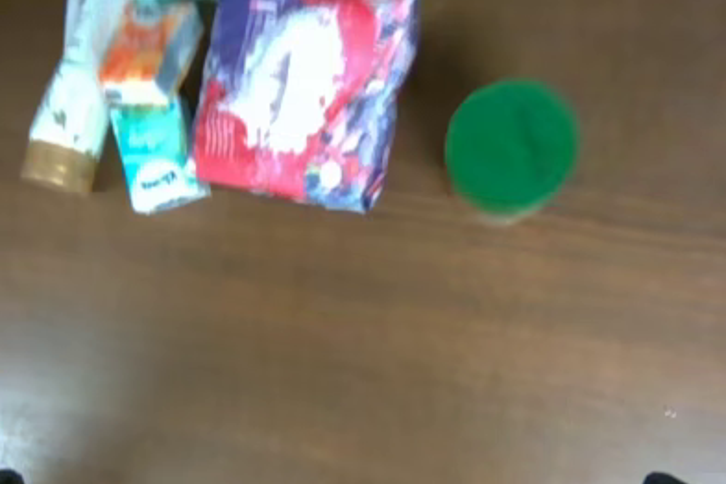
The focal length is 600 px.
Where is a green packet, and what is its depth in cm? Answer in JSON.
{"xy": [150, 130], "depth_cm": 41.1}
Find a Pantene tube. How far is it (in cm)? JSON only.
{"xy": [67, 133], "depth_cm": 41.1}
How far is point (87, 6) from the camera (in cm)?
41.3
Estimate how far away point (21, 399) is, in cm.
46.9
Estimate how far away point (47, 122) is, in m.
0.411
